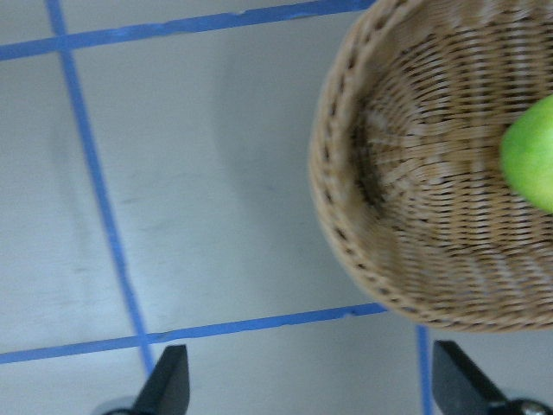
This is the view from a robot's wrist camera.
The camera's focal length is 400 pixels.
(1) Check whether the distance from the camera to the spot at (154, 106) is below 41 cm.
Solution: yes
(2) Find the distance between the spot at (329, 149) and the camera. Use centimetres. Digits only.
Solution: 23.5
(3) What's the range from the camera to the spot at (190, 339) (centimetres)? Digits only.
Solution: 33.9
